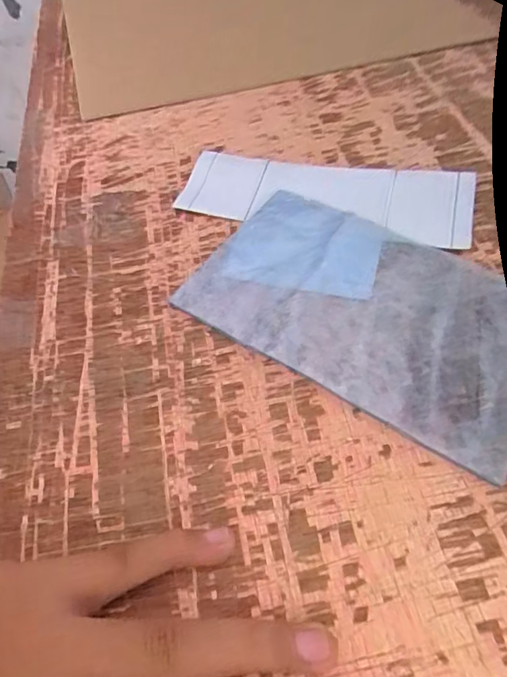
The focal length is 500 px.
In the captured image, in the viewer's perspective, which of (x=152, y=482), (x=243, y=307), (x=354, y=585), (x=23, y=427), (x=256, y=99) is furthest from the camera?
(x=256, y=99)

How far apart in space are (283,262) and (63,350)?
12.1 centimetres

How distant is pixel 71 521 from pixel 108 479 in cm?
2.0

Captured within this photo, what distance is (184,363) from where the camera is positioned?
23.8 cm

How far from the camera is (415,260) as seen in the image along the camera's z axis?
0.871 ft

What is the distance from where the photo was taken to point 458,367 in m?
0.22

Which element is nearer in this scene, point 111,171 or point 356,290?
point 356,290

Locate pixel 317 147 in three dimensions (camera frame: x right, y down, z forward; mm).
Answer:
(43, -128, 338)

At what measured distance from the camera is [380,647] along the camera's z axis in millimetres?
165

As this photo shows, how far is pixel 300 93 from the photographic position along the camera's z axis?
385 mm

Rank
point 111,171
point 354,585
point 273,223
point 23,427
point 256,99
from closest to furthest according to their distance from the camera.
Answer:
point 354,585 → point 23,427 → point 273,223 → point 111,171 → point 256,99

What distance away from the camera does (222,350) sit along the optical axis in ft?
0.79

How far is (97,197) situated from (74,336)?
110 mm

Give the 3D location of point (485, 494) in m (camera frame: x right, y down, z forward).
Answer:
(0.089, 0.060, 0.193)

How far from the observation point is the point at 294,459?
20.6 cm

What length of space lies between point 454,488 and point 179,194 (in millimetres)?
225

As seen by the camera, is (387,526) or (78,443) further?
(78,443)

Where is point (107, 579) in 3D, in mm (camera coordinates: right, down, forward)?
(-49, 81, 169)

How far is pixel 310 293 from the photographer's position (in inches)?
10.08

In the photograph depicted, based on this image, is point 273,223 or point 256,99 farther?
point 256,99

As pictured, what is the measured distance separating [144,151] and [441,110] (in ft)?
0.69

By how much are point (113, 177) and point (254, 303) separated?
148 millimetres

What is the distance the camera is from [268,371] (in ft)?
0.76
